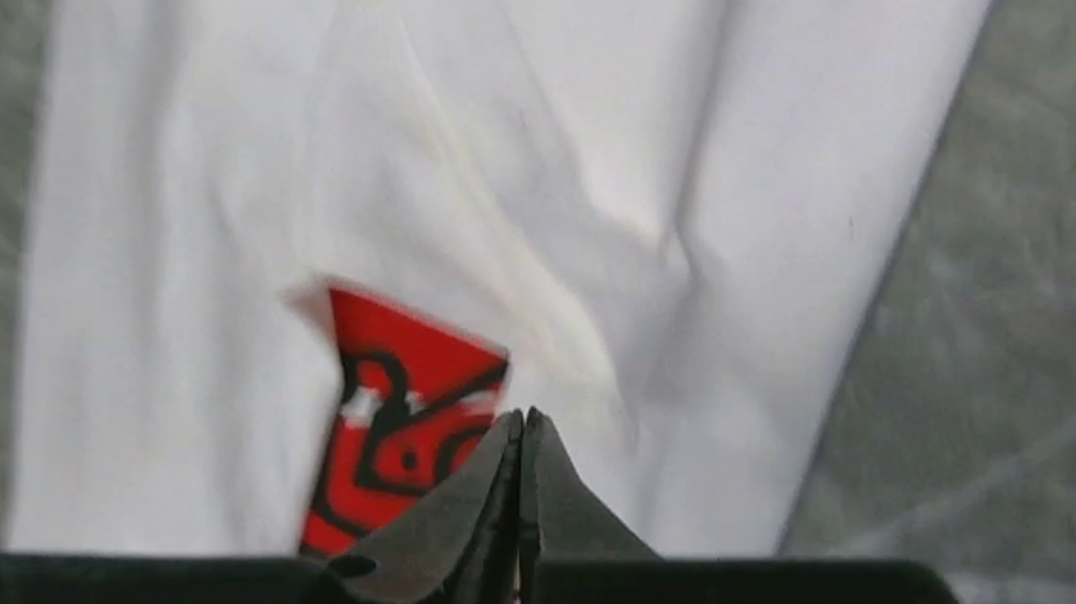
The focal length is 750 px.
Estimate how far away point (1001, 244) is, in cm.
19.0
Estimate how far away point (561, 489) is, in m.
0.101
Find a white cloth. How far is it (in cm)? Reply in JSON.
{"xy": [618, 131], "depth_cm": 19.6}
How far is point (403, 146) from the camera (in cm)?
20.1
